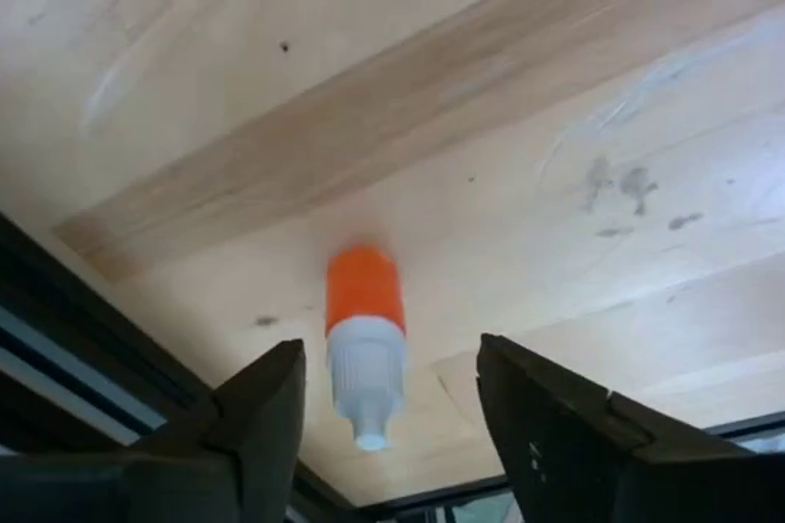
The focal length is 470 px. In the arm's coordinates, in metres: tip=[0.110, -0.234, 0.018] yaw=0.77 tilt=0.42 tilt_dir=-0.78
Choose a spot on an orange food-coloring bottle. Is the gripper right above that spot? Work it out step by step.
Orange food-coloring bottle: pixel (364, 289)
Spot straight below the gripper: (387, 348)
Offset right in the picture: about -0.005 m
Offset up in the picture: about 0.008 m
Picture right, in the arm's axes = (cos(yaw), sin(yaw)) = (cos(0.77), sin(0.77)) = (0.718, 0.696)
Picture up, in the arm's axes = (-sin(yaw), cos(yaw)) = (-0.696, 0.718)
Move = offset right * picture right + offset up * picture up = -0.005 * (0.718, 0.696) + 0.008 * (-0.696, 0.718) = (-0.009, 0.002) m
Goal = tip + move = (0.110, -0.234) + (-0.009, 0.002) = (0.101, -0.232) m
Length of the move = sqrt((-0.009)^2 + 0.002^2) = 0.009 m
Lined up (within 0.02 m)? 0.009 < 0.02, so yes
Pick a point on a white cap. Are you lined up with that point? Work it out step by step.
White cap: pixel (367, 336)
Spot straight below the gripper: (387, 348)
Offset right in the picture: about -0.004 m
Offset up in the picture: about 0.007 m
Picture right, in the arm's axes = (cos(yaw), sin(yaw)) = (cos(0.77), sin(0.77)) = (0.718, 0.696)
Picture up, in the arm's axes = (-sin(yaw), cos(yaw)) = (-0.696, 0.718)
Move = offset right * picture right + offset up * picture up = -0.004 * (0.718, 0.696) + 0.007 * (-0.696, 0.718) = (-0.008, 0.002) m
Goal = tip + move = (0.110, -0.234) + (-0.008, 0.002) = (0.102, -0.232) m
Length of the move = sqrt((-0.008)^2 + 0.002^2) = 0.008 m
Lined up (within 0.02 m)? 0.008 < 0.02, so yes
